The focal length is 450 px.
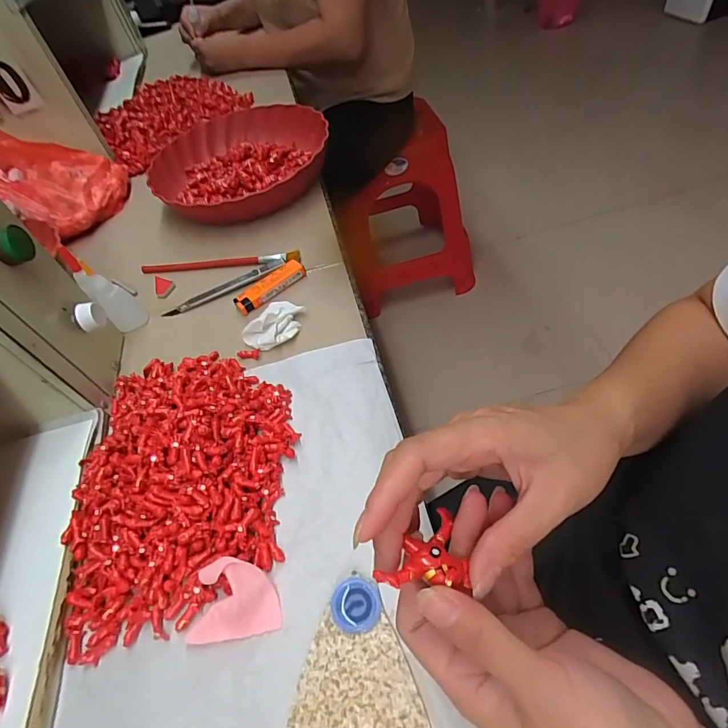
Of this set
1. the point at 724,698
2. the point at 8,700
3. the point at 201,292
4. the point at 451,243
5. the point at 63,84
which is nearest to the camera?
the point at 724,698

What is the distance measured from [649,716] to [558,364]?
5.769ft

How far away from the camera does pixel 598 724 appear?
15.4 cm

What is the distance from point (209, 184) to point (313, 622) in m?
0.548

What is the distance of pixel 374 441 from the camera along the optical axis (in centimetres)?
34.7

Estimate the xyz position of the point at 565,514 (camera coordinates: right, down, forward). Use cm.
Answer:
(8.6, 6.5, 19.2)

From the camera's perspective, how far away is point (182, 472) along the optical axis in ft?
1.058

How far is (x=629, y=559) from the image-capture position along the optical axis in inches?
10.02

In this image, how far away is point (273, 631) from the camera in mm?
277

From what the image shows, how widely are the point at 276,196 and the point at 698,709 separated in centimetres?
55.0

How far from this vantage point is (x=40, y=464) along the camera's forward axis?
1.192ft

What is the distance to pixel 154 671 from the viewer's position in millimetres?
276

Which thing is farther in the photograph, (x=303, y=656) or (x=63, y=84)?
(x=63, y=84)

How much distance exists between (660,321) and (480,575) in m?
0.257

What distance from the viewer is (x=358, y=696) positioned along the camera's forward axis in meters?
0.248

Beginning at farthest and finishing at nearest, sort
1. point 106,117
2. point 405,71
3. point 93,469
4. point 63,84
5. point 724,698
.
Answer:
point 405,71, point 106,117, point 63,84, point 93,469, point 724,698

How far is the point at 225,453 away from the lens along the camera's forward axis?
337mm

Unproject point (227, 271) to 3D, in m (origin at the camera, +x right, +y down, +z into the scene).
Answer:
(-0.157, -0.106, 0.516)

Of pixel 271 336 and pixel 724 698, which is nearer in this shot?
pixel 724 698

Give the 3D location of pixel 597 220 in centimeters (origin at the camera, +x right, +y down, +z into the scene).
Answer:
(79.7, -48.9, 153.1)

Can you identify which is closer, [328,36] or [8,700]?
[8,700]

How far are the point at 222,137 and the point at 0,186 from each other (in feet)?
0.940

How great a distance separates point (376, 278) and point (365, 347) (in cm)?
96.1
